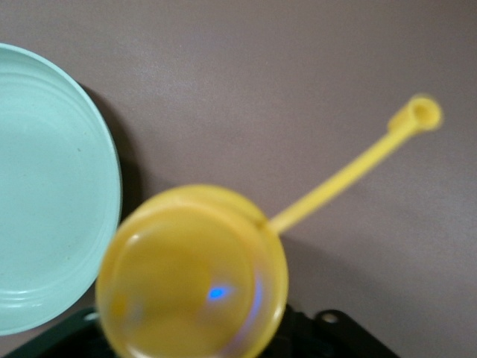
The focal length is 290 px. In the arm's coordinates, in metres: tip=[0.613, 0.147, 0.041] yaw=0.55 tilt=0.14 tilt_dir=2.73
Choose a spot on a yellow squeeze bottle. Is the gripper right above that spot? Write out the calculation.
Yellow squeeze bottle: at (192, 281)
Where the gripper would land: (230, 263)
Gap right in the image ≈ -0.001 m
Gap up in the image ≈ 0.025 m (as if seen from straight overhead; perspective puts the point's pixel below the landing spot)
Image right, in the arm's axes = (cos(yaw), sin(yaw)) = (cos(0.55), sin(0.55)) = (0.853, 0.523)
Image up, in the arm's axes = (-sin(yaw), cos(yaw)) = (-0.523, 0.853)
Move = gap right × image right + gap up × image up = -0.001 × (0.853, 0.523) + 0.025 × (-0.523, 0.853) = (-0.014, 0.021) m
Goal = tip + move = (0.613, 0.147) + (-0.014, 0.021) = (0.599, 0.168) m
Distance to move = √((-0.014)² + 0.021²) = 0.025 m
Lined up (within 0.02 m)? 0.025 ≥ 0.02, so no
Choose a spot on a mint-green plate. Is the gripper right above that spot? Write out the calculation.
Mint-green plate: at (60, 177)
Where the gripper would land: (230, 263)
Gap right in the image ≈ -0.126 m
Gap up in the image ≈ 0.063 m
Image right, in the arm's axes = (cos(yaw), sin(yaw)) = (cos(0.55), sin(0.55)) = (0.853, 0.523)
Image up, in the arm's axes = (-sin(yaw), cos(yaw)) = (-0.523, 0.853)
Move = gap right × image right + gap up × image up = -0.126 × (0.853, 0.523) + 0.063 × (-0.523, 0.853) = (-0.140, -0.012) m
Goal = tip + move = (0.613, 0.147) + (-0.140, -0.012) = (0.473, 0.135) m
Distance to move = √((-0.140)² + (-0.012)²) = 0.141 m
Lined up (within 0.02 m)? 0.141 ≥ 0.02, so no
